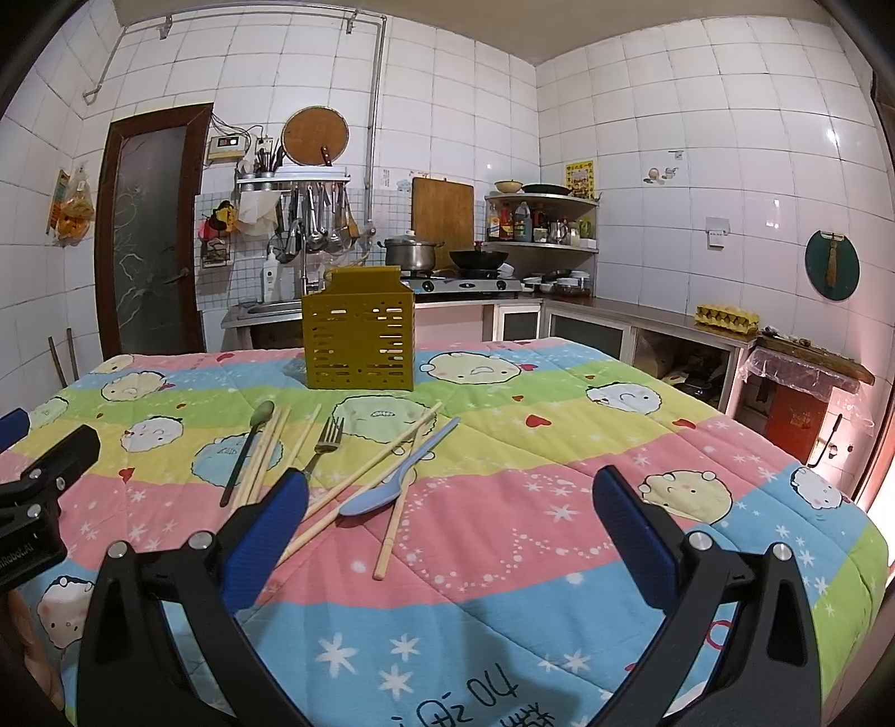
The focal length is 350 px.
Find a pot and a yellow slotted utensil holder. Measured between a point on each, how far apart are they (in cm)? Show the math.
Pot: at (414, 255), depth ~ 154.9 cm
Yellow slotted utensil holder: at (358, 330), depth ~ 44.6 cm
Offset across the image ~ 47.6 cm
Depth offset = 154.9 - 44.6 = 110.3 cm
Distance = sqrt(offset across the image**2 + depth offset**2) = sqrt(47.6**2 + 110.3**2) = 120.1 cm
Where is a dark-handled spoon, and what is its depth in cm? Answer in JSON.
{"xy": [246, 448], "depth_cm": 29.2}
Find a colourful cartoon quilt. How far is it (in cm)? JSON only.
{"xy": [559, 448], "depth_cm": 30.7}
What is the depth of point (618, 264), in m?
1.949
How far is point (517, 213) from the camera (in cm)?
210.6
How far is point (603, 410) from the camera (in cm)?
37.0
